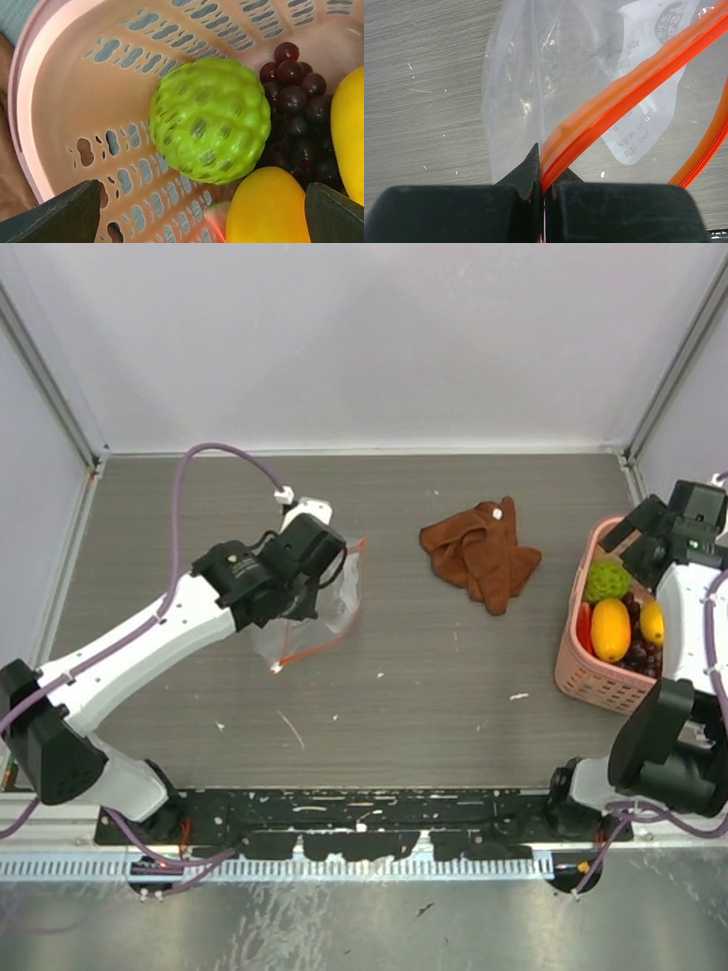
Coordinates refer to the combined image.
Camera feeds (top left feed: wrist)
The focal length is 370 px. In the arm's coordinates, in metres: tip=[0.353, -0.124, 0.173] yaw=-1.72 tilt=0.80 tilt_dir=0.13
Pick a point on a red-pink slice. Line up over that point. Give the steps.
Red-pink slice: at (216, 215)
Going straight down, the gripper lands at: (230, 165)
Offset right in the image ≈ -0.016 m
Offset up in the image ≈ -0.039 m
Image right, in the arm's axes = (cos(yaw), sin(yaw)) = (cos(-1.72), sin(-1.72)) = (-0.149, -0.989)
Image up, in the arm's axes = (-sin(yaw), cos(yaw)) = (0.989, -0.149)
Move = offset right × image right + offset up × image up = -0.016 × (-0.149, -0.989) + (-0.039) × (0.989, -0.149) = (-0.036, 0.022) m
Target = tip + move = (0.353, -0.124) + (-0.036, 0.022) = (0.317, -0.102) m
Distance to move = √((-0.036)² + 0.022²) = 0.042 m
Lined up before moving (within 0.02 m)? 0.042 ≥ 0.02, so no
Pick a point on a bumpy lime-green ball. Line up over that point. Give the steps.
Bumpy lime-green ball: at (210, 119)
Going straight down, the gripper lands at: (230, 165)
Offset right in the image ≈ -0.010 m
Offset up in the image ≈ 0.026 m
Image right, in the arm's axes = (cos(yaw), sin(yaw)) = (cos(-1.72), sin(-1.72)) = (-0.149, -0.989)
Image up, in the arm's axes = (-sin(yaw), cos(yaw)) = (0.989, -0.149)
Move = offset right × image right + offset up × image up = -0.010 × (-0.149, -0.989) + 0.026 × (0.989, -0.149) = (0.027, 0.006) m
Target = tip + move = (0.353, -0.124) + (0.027, 0.006) = (0.380, -0.118) m
Distance to move = √(0.027² + 0.006²) = 0.028 m
Lined up before moving (within 0.02 m)? 0.028 ≥ 0.02, so no
